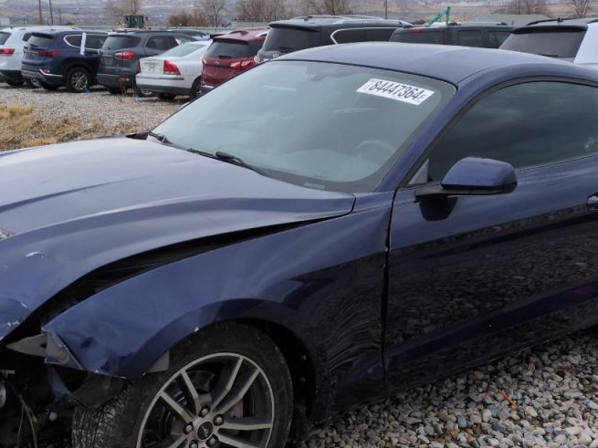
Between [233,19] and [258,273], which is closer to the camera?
[258,273]

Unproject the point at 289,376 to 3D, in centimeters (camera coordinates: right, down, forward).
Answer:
(-3, 55, 299)

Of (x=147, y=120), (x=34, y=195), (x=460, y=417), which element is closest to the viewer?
(x=34, y=195)

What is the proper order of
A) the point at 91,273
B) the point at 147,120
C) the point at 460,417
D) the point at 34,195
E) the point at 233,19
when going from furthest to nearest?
the point at 233,19 > the point at 147,120 > the point at 460,417 > the point at 34,195 > the point at 91,273

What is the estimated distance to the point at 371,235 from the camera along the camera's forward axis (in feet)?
10.3

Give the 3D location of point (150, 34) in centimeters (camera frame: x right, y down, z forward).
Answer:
(-380, -482, 2152)

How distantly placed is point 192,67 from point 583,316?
15850 mm

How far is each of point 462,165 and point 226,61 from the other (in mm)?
13674

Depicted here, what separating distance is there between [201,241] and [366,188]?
2.52 feet

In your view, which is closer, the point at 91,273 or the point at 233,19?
the point at 91,273

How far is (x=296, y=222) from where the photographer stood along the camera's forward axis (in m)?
3.01

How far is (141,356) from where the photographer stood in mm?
2496

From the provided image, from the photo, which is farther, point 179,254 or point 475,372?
point 475,372

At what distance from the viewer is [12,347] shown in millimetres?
2493

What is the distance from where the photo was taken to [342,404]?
321 centimetres

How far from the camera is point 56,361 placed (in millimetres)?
2425

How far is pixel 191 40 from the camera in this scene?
21.9 metres

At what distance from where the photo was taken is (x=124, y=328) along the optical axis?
2499 millimetres

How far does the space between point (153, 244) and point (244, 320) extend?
41 centimetres

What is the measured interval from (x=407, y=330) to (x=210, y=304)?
100 centimetres

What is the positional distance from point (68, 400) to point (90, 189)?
92cm

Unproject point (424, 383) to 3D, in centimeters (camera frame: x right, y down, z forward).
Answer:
(53, 68, 351)

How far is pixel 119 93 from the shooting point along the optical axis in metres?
21.5
